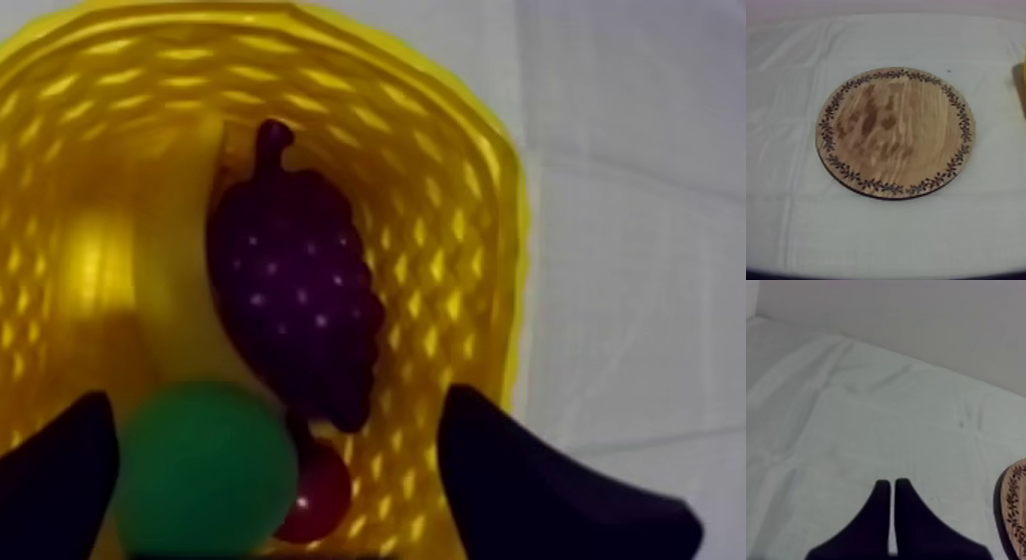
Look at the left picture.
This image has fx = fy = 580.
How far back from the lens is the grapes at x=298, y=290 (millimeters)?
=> 220 mm
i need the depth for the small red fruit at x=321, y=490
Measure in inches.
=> 8.9 in
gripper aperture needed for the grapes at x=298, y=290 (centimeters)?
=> 6.0 cm
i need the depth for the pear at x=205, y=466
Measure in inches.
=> 7.2 in
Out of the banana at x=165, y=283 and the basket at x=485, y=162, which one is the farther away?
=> the banana
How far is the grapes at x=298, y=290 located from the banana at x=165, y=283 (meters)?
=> 0.053 m
